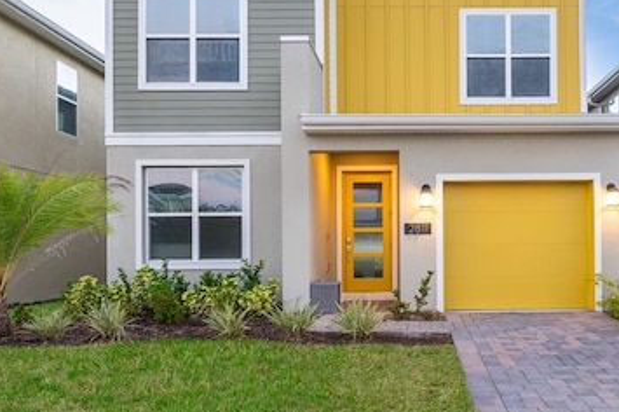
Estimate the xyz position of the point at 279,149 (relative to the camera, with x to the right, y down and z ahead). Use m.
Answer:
(-0.48, -0.93, 10.22)

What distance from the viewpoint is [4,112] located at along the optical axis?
42.1 feet

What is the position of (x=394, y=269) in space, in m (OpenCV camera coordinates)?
(1.60, 1.17, 11.84)

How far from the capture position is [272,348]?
24.5 ft

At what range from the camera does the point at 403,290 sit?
9822 millimetres

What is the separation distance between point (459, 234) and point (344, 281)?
2.80 metres

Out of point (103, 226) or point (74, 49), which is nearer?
point (103, 226)

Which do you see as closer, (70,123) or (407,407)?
(407,407)

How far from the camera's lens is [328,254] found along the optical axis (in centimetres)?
1144

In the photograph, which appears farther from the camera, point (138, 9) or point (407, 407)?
point (138, 9)

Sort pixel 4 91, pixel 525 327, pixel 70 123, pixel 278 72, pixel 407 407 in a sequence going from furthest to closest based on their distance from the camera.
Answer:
pixel 70 123, pixel 4 91, pixel 278 72, pixel 525 327, pixel 407 407

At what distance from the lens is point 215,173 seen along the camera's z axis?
407 inches

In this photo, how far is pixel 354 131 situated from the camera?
9.50 m

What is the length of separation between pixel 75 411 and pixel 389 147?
19.7ft

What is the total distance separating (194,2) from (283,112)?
8.56 feet

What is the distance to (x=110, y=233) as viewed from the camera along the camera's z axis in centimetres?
973

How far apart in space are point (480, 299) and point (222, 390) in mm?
5388

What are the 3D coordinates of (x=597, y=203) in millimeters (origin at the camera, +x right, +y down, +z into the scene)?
(4419, -46, 9591)

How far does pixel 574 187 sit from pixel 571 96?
6.17 feet

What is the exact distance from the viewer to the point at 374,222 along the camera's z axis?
469 inches

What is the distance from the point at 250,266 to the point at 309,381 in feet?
14.1

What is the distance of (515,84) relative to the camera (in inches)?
425

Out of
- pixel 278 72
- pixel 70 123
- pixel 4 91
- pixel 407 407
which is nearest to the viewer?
pixel 407 407
